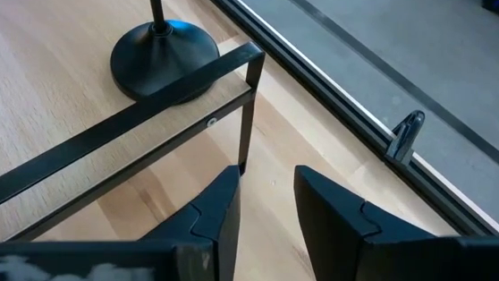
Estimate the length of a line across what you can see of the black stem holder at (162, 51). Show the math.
True span ≈ 5.1 cm
Edges: (113, 74), (175, 20)
Span in the image = √((175 − 113)² + (74 − 20)²) = 82 px
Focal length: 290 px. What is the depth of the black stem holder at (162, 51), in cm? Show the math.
Depth = focal length × true span ÷ span in the image = 290 × 5.1 ÷ 82 = 18.0 cm
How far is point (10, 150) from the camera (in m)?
0.152
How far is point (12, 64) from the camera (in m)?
0.180
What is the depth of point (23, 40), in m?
0.190
